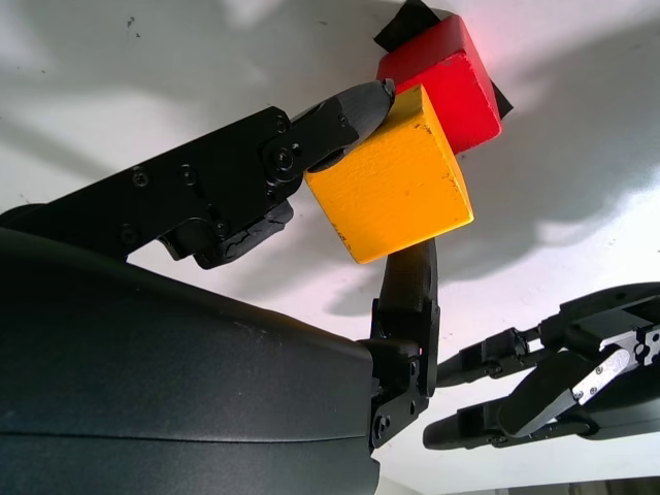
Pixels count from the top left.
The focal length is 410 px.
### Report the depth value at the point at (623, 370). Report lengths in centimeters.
Approx. 20.0 cm

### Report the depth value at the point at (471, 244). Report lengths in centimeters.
Approx. 32.1 cm

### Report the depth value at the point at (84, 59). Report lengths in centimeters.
Approx. 25.7 cm

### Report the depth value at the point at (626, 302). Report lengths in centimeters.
Approx. 21.0 cm

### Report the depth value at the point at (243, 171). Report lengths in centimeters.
Approx. 8.8 cm

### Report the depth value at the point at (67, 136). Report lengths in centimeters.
Approx. 30.4 cm

